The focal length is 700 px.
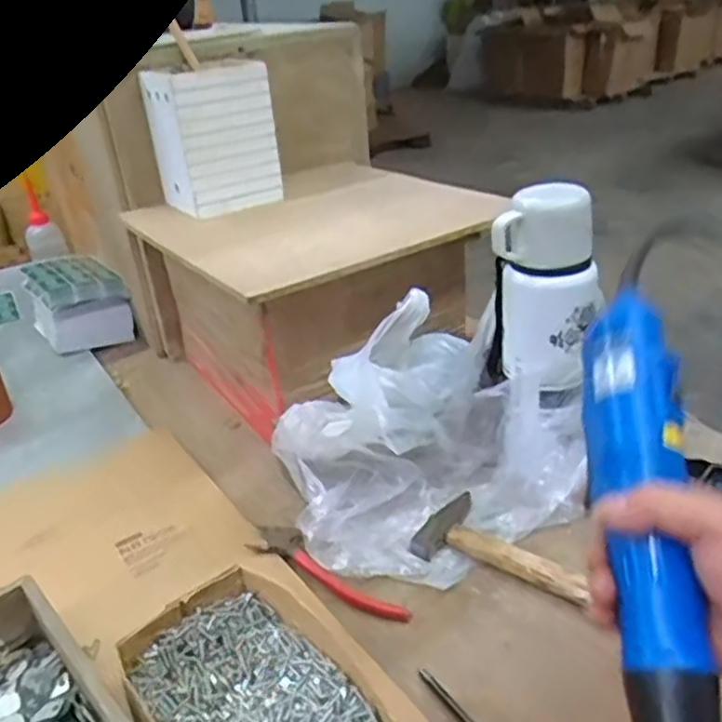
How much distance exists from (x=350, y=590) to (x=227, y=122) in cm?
47.7

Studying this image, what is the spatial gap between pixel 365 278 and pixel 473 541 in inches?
10.12

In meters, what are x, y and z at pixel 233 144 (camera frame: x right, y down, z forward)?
(-0.134, -0.226, 0.727)

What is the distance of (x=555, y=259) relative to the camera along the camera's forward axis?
0.54 m

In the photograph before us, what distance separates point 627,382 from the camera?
1.156 feet

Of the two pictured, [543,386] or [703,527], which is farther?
[543,386]

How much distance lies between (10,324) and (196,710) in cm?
73.8

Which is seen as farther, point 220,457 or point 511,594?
point 220,457

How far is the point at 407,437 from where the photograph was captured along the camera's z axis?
55.3 cm

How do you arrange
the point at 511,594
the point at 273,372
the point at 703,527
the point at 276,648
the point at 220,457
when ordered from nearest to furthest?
the point at 703,527, the point at 276,648, the point at 511,594, the point at 273,372, the point at 220,457

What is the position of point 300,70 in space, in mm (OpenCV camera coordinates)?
(-73, -355, 850)

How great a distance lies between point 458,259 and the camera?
672 mm

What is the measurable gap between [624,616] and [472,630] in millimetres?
199

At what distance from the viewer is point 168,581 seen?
544 mm

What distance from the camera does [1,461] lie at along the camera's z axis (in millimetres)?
713

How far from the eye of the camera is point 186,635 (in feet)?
1.50

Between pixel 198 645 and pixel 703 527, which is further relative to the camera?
pixel 198 645

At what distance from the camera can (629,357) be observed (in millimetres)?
352

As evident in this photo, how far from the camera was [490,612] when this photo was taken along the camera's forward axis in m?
0.51

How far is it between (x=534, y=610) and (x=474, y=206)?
0.36 meters

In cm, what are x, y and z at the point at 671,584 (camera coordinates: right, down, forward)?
(13.5, 9.7, 30.3)

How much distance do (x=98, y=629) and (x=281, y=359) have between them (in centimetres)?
25.7

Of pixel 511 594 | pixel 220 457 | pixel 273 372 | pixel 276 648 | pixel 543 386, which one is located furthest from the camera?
pixel 220 457
